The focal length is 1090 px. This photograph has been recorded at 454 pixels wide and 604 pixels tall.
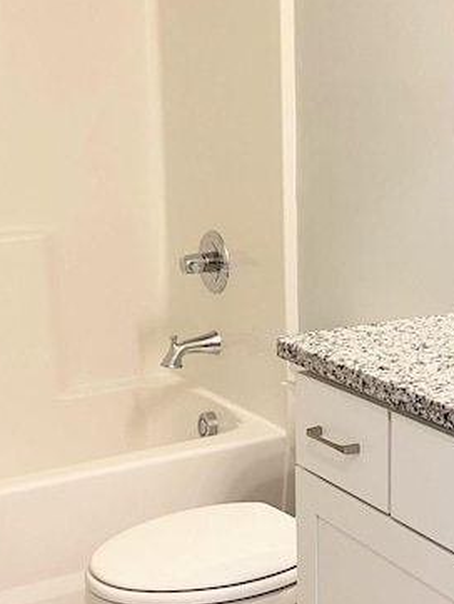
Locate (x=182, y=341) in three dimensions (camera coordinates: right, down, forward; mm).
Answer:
(-117, 104, 2909)

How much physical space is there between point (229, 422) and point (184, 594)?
871 mm

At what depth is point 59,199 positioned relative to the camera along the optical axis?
9.91 ft

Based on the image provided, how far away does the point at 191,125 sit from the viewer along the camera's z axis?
295 cm

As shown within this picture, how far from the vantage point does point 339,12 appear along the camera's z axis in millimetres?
2309

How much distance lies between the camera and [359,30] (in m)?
2.25

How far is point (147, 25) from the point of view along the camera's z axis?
3080 millimetres

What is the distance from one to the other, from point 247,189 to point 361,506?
4.41 feet

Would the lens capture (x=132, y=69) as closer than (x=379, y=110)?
No

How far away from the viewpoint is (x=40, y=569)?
2439 mm

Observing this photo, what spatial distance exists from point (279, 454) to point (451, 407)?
137 cm

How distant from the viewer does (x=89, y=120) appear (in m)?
3.03

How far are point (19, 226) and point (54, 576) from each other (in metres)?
0.98

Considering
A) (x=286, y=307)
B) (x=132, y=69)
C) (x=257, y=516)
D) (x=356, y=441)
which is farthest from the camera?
(x=132, y=69)

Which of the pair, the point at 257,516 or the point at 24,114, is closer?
the point at 257,516

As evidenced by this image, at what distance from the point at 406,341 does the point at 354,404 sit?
15 centimetres

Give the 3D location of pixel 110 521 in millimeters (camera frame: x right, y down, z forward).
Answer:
(-261, 494, 2478)

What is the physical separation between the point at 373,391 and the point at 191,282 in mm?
1675

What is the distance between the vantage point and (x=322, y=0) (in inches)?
92.9

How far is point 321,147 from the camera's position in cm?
243

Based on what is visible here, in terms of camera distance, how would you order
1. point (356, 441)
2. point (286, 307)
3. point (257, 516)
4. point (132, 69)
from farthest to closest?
point (132, 69)
point (286, 307)
point (257, 516)
point (356, 441)

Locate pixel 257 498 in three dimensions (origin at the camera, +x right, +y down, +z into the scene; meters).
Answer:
(0.07, 0.47, 2.62)

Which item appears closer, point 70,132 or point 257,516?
point 257,516
